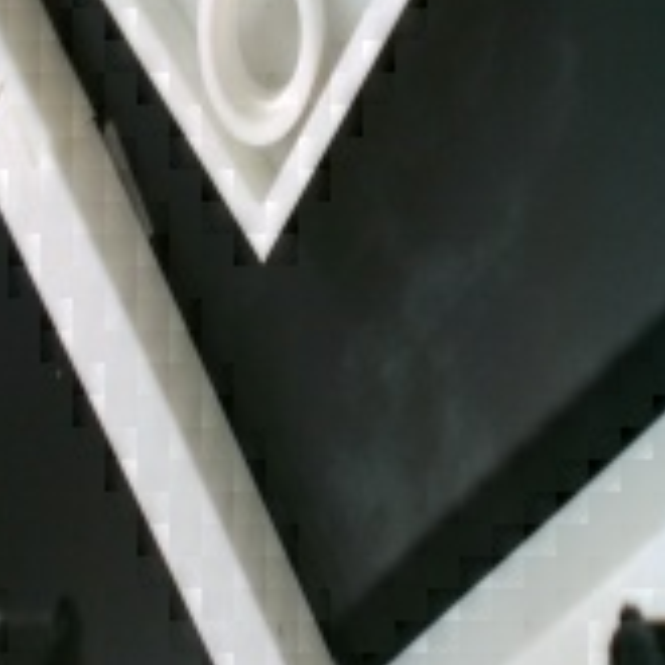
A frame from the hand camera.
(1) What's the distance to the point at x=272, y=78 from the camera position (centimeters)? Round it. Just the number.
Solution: 20
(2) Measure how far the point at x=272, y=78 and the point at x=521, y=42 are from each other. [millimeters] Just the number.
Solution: 76
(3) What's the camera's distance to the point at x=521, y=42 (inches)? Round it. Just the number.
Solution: 8
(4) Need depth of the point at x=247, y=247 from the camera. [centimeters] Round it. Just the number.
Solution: 21
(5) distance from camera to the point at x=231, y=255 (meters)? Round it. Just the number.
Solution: 0.21
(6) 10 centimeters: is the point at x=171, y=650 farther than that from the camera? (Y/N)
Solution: Y.
